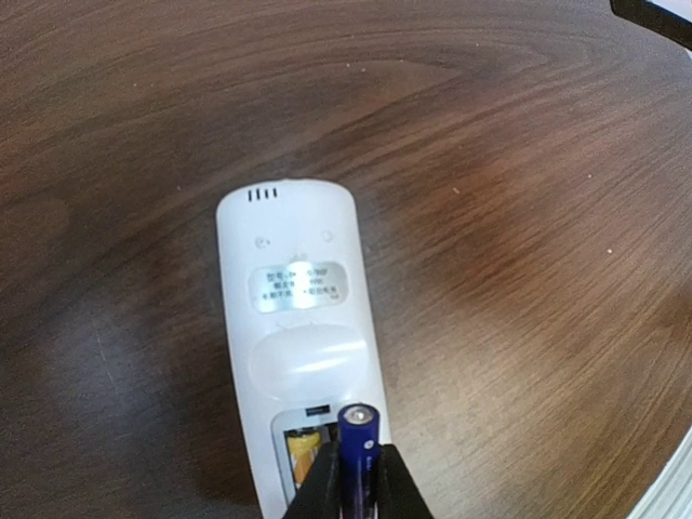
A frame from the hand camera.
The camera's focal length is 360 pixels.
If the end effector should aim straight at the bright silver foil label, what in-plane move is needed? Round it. left by 2 centimeters, up by 4 centimeters
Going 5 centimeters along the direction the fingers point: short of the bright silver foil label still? no
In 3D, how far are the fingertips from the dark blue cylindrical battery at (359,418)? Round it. 2 centimeters
